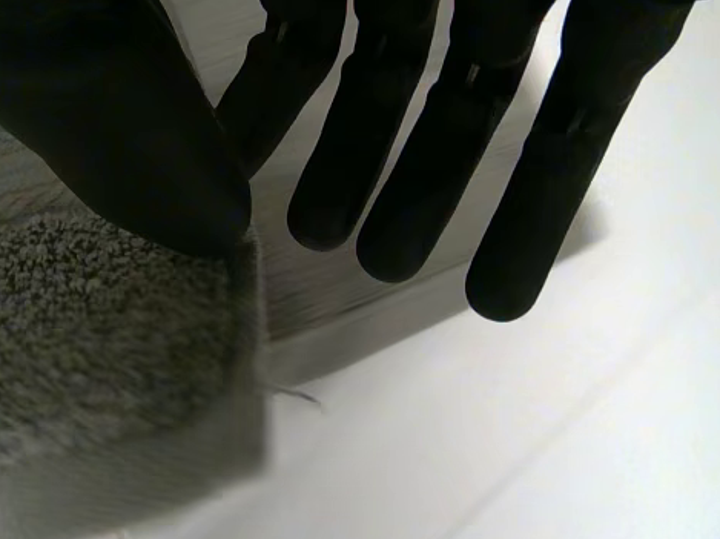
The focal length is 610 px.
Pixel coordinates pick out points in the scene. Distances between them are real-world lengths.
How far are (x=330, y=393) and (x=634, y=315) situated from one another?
0.208 meters

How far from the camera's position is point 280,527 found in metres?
0.284

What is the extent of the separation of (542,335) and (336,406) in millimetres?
136

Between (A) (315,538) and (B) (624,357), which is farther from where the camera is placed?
(B) (624,357)

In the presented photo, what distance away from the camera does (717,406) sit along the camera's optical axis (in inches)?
16.57

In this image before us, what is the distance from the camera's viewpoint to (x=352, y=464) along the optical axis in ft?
0.992

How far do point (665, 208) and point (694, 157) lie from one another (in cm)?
5.0

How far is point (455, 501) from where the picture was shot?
33.2 cm

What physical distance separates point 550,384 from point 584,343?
0.034 m

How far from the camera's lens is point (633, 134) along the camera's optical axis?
395 mm

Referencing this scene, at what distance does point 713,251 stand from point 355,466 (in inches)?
11.54

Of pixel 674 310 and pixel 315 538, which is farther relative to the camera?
pixel 674 310

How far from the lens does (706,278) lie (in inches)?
16.54

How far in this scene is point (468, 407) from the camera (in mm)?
336

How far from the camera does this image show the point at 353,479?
0.303 meters

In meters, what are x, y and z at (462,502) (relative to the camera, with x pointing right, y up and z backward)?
(0.057, -0.130, -0.334)

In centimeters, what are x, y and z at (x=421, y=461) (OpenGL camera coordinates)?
(3.3, -10.3, -32.2)

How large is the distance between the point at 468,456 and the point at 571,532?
0.310 ft

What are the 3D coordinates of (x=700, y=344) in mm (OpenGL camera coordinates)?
(225, -50, -414)

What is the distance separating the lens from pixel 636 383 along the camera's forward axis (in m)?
0.388
